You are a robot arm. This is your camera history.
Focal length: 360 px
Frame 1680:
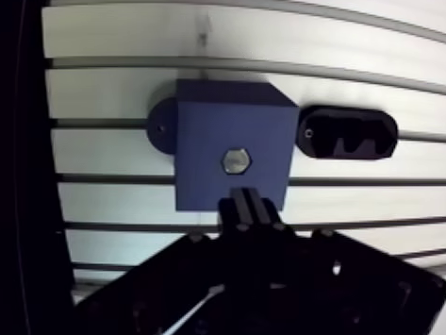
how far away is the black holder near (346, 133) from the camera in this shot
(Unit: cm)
The black holder near (346, 133) lies at roughly 27.6 centimeters from the camera.
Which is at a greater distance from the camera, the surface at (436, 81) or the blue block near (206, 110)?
Comparing the blue block near (206, 110) and the surface at (436, 81), the more distant object is the surface at (436, 81).
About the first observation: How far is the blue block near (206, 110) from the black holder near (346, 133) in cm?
A string stretched from the blue block near (206, 110) to the black holder near (346, 133) would measure 12.5 centimeters.
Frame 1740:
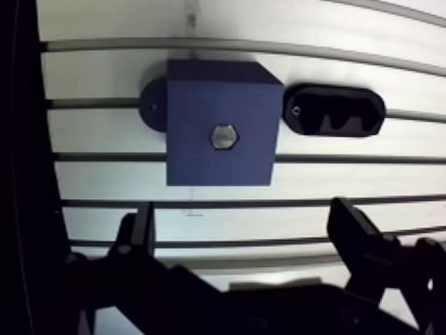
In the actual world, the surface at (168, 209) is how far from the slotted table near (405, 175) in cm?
The vector from the surface at (168, 209) to the slotted table near (405, 175) has a length of 25.9 centimeters.
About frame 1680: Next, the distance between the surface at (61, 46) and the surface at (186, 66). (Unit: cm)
The actual distance between the surface at (61, 46) and the surface at (186, 66) is close to 9.8 centimeters.
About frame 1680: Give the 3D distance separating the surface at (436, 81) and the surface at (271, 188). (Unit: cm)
As the crow flies, the surface at (436, 81) to the surface at (271, 188) is 20.9 centimeters.
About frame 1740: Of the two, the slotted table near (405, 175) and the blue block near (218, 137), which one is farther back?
Between the slotted table near (405, 175) and the blue block near (218, 137), the greater distance from the camera belongs to the slotted table.
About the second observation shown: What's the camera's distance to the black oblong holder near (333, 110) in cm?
The estimated depth of the black oblong holder near (333, 110) from the camera is 28.4 centimeters.
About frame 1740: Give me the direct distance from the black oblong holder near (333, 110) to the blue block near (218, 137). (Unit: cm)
Measured point to point, the black oblong holder near (333, 110) and the blue block near (218, 137) are 10.8 centimeters apart.
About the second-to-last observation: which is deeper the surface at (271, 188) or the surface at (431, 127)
Of the pair the surface at (271, 188) and the surface at (431, 127), the one farther out is the surface at (431, 127).
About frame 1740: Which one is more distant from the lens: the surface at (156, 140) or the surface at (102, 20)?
Of the pair the surface at (156, 140) and the surface at (102, 20), the one farther out is the surface at (156, 140).
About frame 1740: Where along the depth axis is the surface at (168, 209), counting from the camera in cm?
The estimated depth of the surface at (168, 209) from the camera is 34.4 centimeters.
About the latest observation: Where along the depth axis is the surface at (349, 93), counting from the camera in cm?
The surface at (349, 93) is at a depth of 30.0 centimeters.
